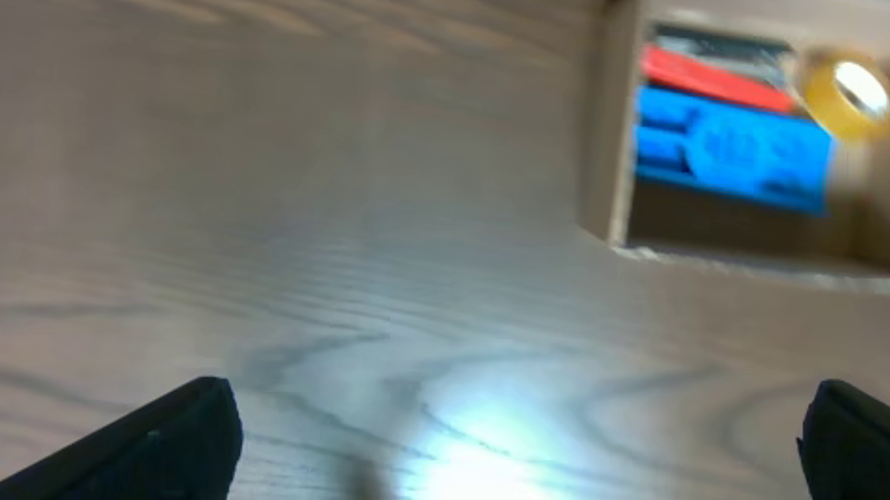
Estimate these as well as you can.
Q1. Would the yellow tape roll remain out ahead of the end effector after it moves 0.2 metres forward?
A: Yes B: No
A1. A: Yes

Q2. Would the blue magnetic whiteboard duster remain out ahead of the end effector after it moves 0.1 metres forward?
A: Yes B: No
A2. A: Yes

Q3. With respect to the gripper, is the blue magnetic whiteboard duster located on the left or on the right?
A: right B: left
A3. A: right

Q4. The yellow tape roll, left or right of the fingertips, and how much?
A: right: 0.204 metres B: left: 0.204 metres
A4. A: right: 0.204 metres

